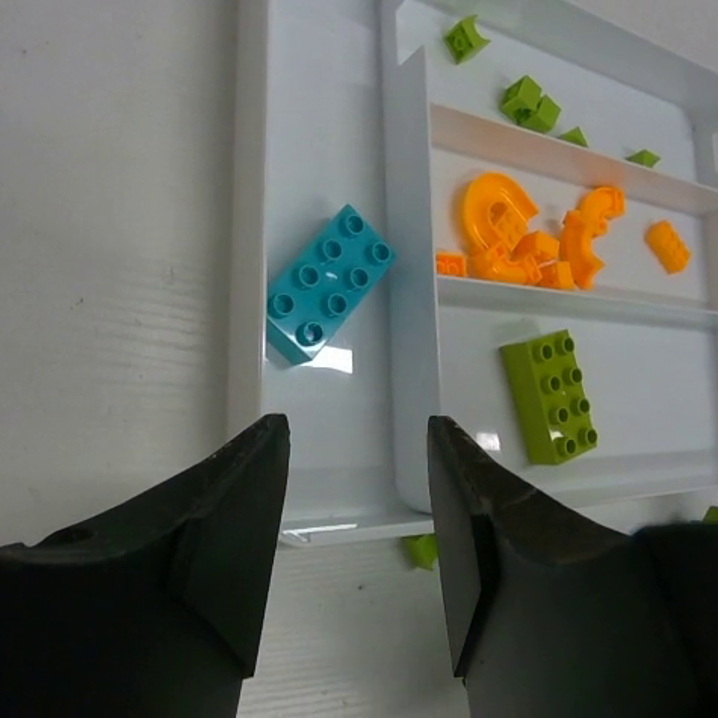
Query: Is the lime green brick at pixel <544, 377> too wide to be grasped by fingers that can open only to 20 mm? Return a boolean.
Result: true
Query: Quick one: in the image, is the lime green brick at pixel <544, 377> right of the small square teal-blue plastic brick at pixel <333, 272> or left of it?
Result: right
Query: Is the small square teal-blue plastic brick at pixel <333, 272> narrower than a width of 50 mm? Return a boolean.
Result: true
